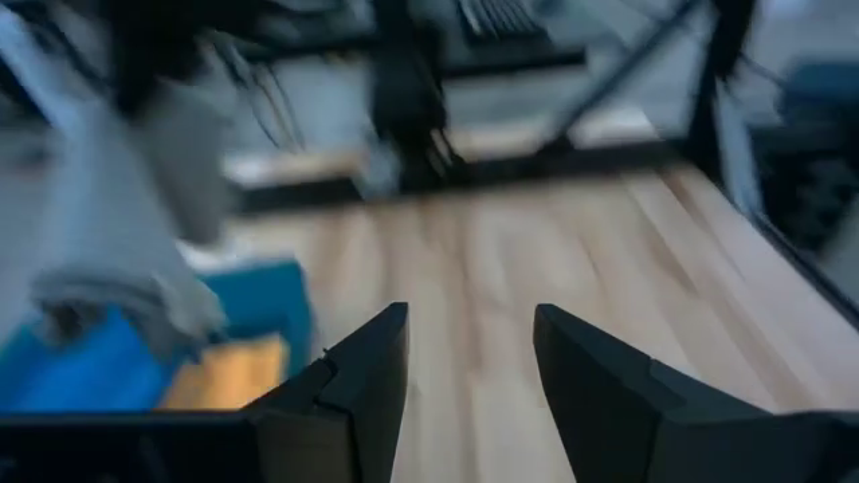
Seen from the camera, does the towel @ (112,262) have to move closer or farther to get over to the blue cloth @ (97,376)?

Farther.

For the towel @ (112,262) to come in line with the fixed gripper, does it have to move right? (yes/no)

Yes.

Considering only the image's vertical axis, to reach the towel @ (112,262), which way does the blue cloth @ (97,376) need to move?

Up.

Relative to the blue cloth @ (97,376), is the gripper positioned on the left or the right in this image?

Right.

